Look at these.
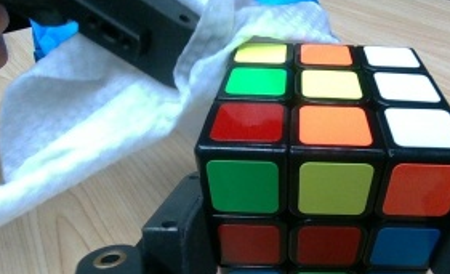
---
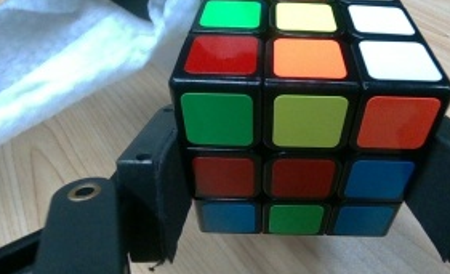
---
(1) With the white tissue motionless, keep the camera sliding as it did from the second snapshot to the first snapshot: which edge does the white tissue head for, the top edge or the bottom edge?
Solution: the bottom edge
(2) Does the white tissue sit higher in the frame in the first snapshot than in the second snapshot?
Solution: no
